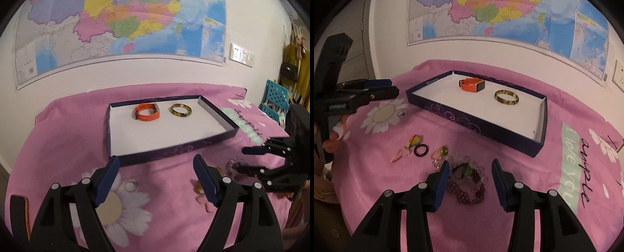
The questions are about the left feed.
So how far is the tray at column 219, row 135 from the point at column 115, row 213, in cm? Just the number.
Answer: 23.6
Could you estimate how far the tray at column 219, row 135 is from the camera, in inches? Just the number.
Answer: 8.9
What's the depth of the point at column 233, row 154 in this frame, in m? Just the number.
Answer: 0.216
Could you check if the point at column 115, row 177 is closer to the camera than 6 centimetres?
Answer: No
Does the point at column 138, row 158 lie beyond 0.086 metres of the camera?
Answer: Yes
